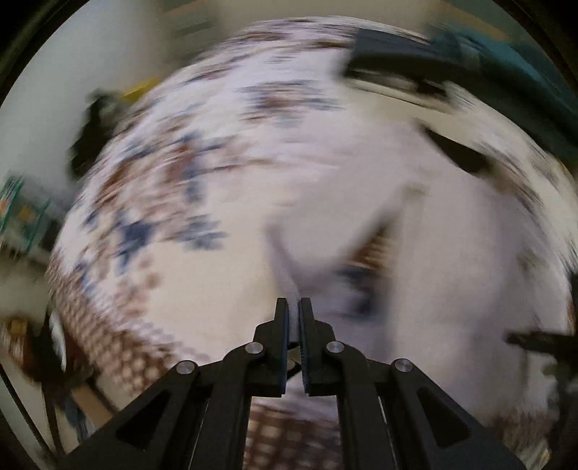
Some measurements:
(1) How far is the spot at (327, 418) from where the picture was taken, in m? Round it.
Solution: 0.20 metres
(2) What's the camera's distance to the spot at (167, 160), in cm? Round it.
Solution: 37 centimetres
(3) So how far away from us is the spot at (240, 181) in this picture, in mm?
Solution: 331 millimetres
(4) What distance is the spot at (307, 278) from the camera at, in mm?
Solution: 269 millimetres
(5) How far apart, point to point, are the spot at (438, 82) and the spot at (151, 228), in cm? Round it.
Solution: 64 centimetres
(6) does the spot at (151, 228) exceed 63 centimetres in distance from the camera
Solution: no
